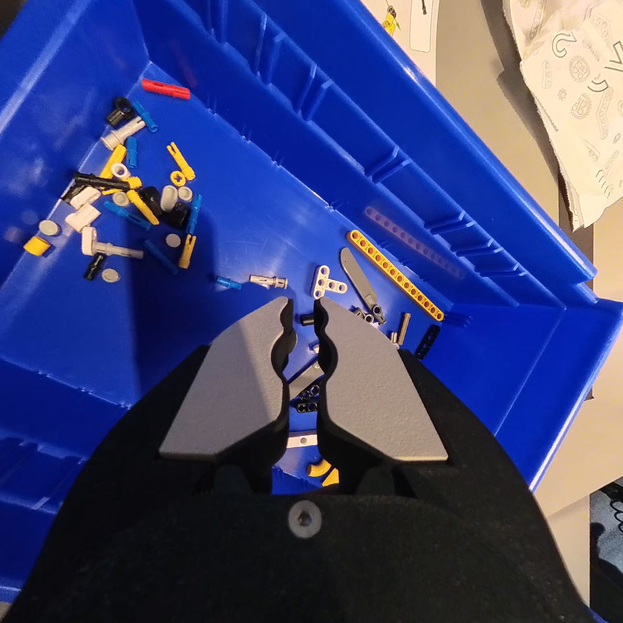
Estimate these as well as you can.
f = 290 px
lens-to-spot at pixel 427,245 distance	18.7 centimetres.
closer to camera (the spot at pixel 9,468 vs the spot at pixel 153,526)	The spot at pixel 153,526.
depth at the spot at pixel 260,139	17.5 centimetres.
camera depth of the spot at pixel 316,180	18.4 centimetres.
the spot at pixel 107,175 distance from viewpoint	15.7 centimetres.
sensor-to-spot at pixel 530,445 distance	15.5 centimetres.
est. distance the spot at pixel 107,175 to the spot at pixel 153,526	17.9 centimetres.
